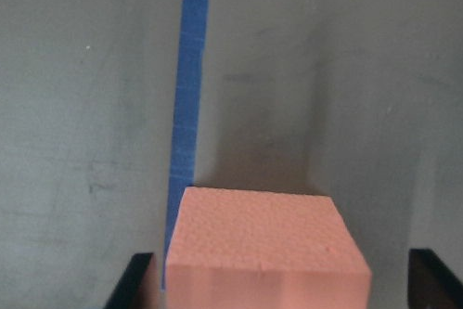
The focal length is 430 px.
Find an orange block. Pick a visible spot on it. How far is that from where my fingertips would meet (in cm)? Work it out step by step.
Where the fingertips would meet: at (279, 262), depth ≈ 16.0 cm
Orange block: at (263, 253), depth ≈ 12.7 cm
Forward = object depth − fingertip depth = 12.7 − 16.0 = -3.3 cm
Right of the fingertips ≈ -0.7 cm
Down from the fingertips ≈ -1.5 cm
Distance = √(forward² + right² + down²) = √((-3.3)² + (-0.7)² + (-1.5)²) = 3.7 cm
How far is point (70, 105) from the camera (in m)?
0.173
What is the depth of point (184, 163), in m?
0.177
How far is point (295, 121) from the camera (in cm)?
17.4
